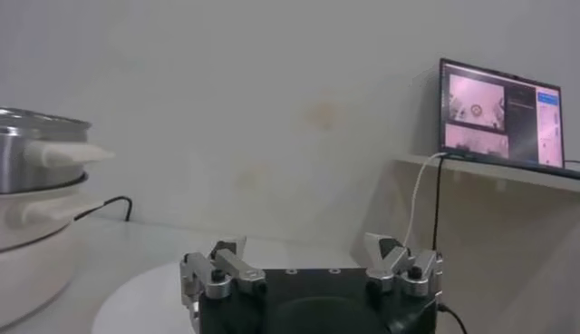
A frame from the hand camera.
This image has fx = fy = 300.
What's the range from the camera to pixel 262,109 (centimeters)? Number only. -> 73.1
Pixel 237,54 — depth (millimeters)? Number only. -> 710
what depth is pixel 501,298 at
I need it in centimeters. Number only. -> 79.9
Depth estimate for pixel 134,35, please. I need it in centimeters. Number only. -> 66.7
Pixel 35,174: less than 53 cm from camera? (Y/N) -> Y.
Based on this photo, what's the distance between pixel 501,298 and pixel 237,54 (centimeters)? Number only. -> 93.6
